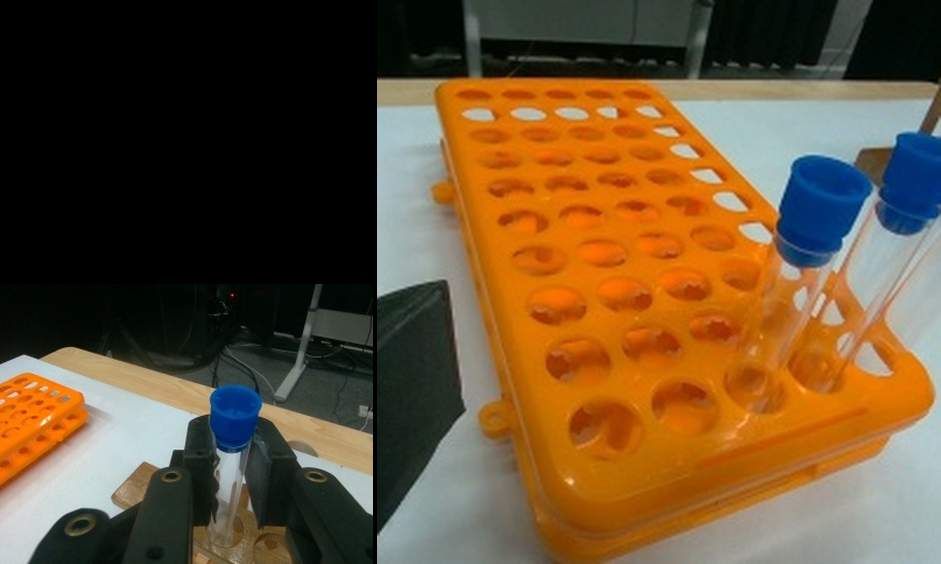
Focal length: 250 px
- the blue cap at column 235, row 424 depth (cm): 6.5
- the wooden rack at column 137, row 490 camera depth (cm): 17.2
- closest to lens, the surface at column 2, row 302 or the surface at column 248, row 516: surface at column 248, row 516
